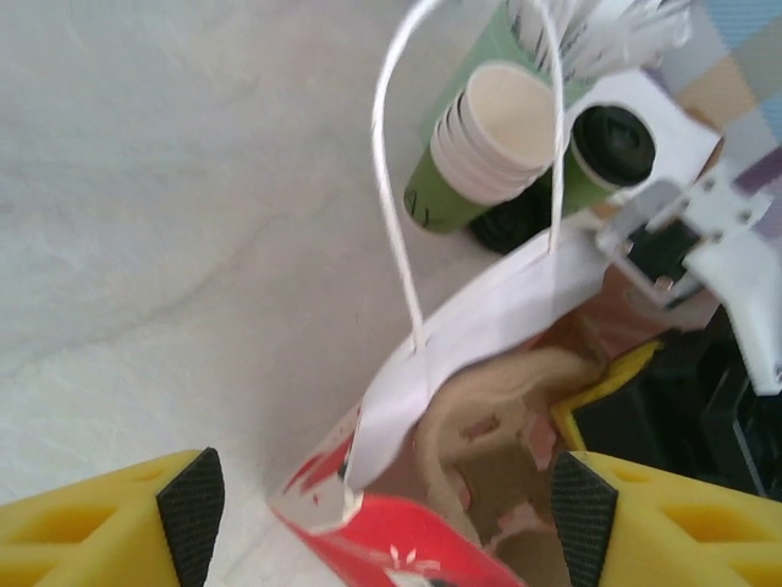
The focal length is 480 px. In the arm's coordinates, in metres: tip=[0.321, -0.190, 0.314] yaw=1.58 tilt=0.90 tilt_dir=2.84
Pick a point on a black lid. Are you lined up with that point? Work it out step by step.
Black lid: at (615, 143)
Going straight down, the gripper lands at: (239, 485)
Error right in the image ≈ 0.287 m
Error up in the image ≈ 0.286 m
Image right, in the arm's axes = (cos(yaw), sin(yaw)) = (cos(1.58), sin(1.58)) = (-0.009, 1.000)
Image up, in the arm's axes = (-sin(yaw), cos(yaw)) = (-1.000, -0.009)
Move = error right × image right + error up × image up = 0.287 × (-0.009, 1.000) + 0.286 × (-1.000, -0.009) = (-0.289, 0.284) m
New position = tip + move = (0.321, -0.190) + (-0.289, 0.284) = (0.032, 0.094) m
Length of the move = √((-0.289)² + 0.284²) = 0.405 m
Lined up (within 0.02 m)? 0.405 ≥ 0.02, so no
